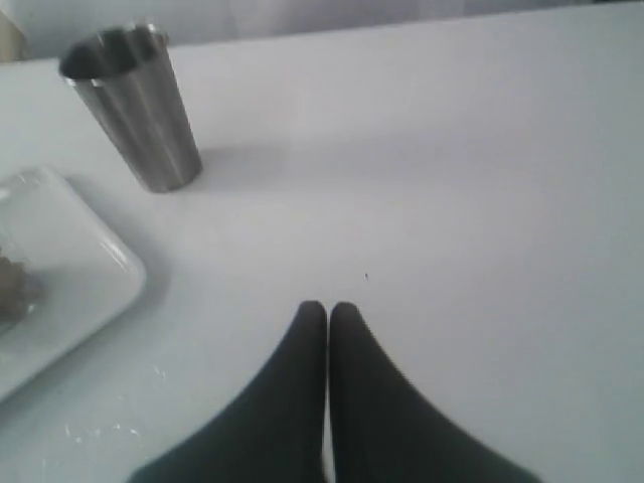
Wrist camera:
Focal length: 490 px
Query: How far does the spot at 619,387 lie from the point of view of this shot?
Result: Close to 29.2 centimetres.
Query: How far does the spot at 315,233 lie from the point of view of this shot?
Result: Close to 41.7 centimetres.
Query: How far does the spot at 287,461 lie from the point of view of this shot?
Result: Close to 5.8 centimetres.
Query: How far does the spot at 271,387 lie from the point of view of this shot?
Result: Close to 7.9 centimetres.
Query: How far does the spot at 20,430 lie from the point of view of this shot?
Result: Close to 33.0 centimetres.
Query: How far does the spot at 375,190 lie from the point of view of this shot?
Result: Close to 44.4 centimetres.
